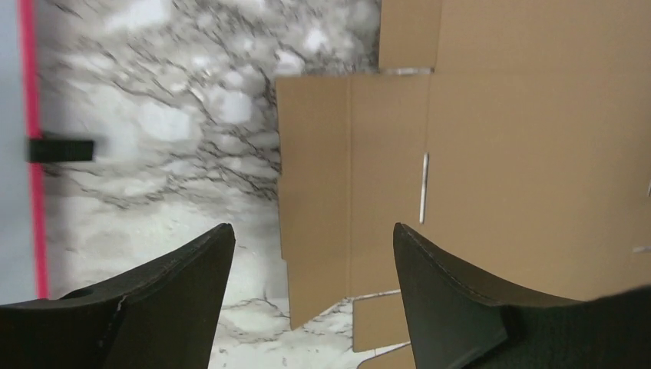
**What is the separation between the fingertips and the box located at x=487, y=149, in cm?**
about 19.4 centimeters

